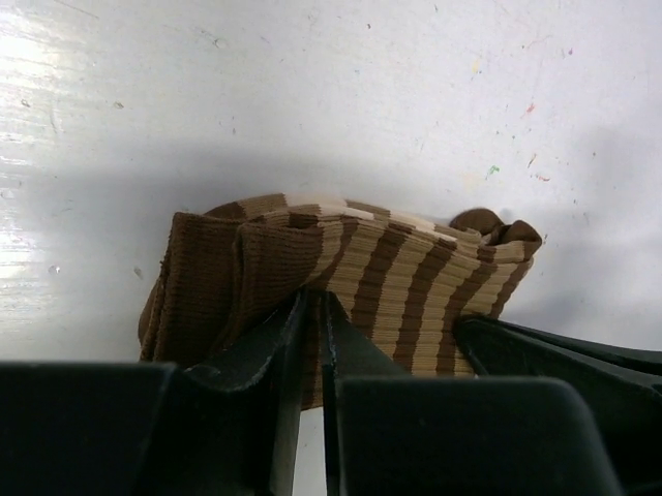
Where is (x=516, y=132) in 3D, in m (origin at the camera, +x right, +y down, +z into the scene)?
(0.097, -0.061, 0.208)

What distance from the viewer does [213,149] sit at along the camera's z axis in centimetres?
13.3

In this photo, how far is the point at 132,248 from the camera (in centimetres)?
12.7

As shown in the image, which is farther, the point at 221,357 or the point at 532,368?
the point at 532,368

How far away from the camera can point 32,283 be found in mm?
115

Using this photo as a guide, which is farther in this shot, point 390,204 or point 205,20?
point 390,204

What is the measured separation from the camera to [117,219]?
0.12 m

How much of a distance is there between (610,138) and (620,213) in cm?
5.9

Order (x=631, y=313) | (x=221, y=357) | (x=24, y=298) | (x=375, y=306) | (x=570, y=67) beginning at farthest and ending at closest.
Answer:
1. (x=631, y=313)
2. (x=570, y=67)
3. (x=375, y=306)
4. (x=24, y=298)
5. (x=221, y=357)

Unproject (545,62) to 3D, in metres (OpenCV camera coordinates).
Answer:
(0.112, -0.097, 0.207)

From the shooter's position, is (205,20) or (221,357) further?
(205,20)

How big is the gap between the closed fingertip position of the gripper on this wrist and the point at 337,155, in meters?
0.06

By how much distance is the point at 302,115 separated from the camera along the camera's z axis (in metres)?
0.15

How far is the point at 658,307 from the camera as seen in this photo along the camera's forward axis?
0.35m

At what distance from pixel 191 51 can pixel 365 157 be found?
0.242 feet

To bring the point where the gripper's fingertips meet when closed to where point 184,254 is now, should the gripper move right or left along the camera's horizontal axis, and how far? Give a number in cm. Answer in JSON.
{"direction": "left", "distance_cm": 3.5}

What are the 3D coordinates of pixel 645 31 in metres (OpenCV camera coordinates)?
(0.195, -0.135, 0.247)

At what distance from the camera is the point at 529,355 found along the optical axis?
0.559 ft

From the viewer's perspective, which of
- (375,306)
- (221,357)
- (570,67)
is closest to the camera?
(221,357)

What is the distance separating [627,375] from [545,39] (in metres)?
0.16

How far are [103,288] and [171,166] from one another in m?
0.04

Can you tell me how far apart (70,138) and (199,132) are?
3.6cm

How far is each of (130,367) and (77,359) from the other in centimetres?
11.2

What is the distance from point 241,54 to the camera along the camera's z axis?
0.430 feet

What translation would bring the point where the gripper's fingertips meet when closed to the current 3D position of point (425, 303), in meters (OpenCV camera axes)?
(0.049, 0.006, 0.033)

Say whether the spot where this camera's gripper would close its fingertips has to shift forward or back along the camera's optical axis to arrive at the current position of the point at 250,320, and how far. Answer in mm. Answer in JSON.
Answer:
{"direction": "back", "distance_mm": 20}

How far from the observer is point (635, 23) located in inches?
9.46
